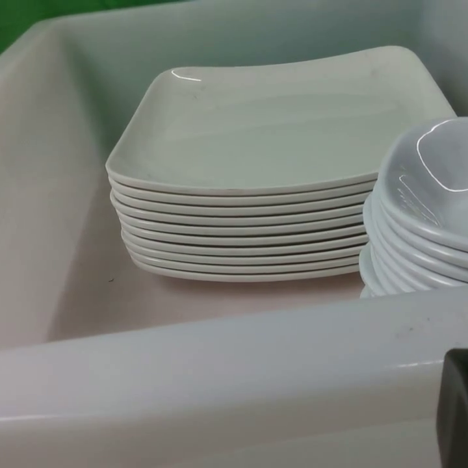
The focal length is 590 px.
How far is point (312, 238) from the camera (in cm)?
35.6
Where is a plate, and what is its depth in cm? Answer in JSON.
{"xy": [287, 127], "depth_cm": 46.7}
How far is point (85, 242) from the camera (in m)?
0.460
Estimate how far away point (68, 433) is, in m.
0.129
